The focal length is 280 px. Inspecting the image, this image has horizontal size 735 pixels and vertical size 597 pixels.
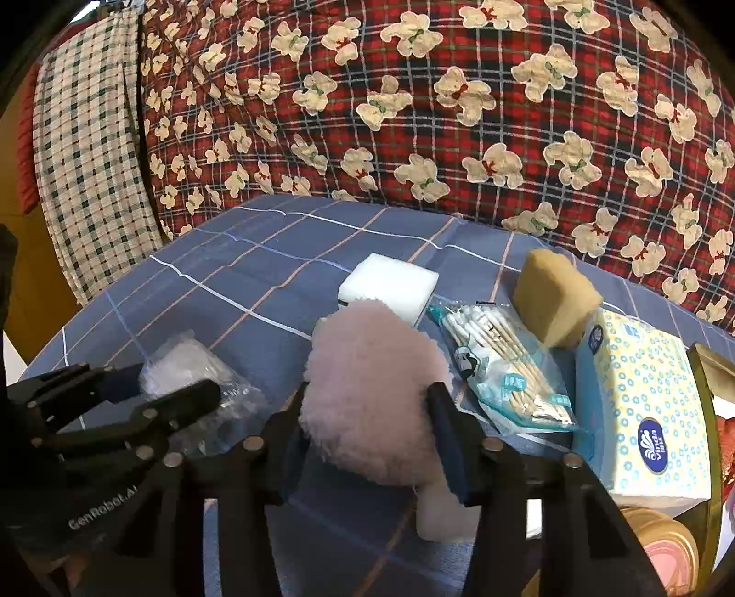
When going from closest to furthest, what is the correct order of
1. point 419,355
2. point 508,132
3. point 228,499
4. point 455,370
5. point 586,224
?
point 228,499 < point 419,355 < point 455,370 < point 508,132 < point 586,224

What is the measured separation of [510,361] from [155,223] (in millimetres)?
946

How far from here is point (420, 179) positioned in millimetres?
345

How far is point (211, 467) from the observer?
0.061 meters

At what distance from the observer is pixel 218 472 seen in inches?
2.35

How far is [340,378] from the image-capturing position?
0.098m

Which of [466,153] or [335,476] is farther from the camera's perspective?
[466,153]

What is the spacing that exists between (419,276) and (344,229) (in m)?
0.174

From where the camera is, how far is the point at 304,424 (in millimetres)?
87

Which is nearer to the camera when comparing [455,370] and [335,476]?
[335,476]

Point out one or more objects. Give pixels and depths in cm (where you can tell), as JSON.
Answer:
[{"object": "white sponge", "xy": [391, 285], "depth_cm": 19.5}, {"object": "cotton swab pack", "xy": [506, 363], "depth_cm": 14.3}, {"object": "red bear-print quilt", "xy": [460, 115], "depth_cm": 25.7}, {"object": "checked cloth", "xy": [87, 161]}, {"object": "fluffy pink plush", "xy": [372, 395], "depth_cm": 9.3}, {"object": "tissue pack", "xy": [653, 409]}]

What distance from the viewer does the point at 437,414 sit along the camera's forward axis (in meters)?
0.093

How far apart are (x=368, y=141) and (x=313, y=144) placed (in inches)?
4.03

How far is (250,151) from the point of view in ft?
1.518

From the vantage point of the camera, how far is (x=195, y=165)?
0.533 metres

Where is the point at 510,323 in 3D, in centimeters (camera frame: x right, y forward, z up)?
(9.2, 17.0, -0.5)

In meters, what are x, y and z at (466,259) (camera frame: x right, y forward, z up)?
(0.100, 0.281, 0.060)
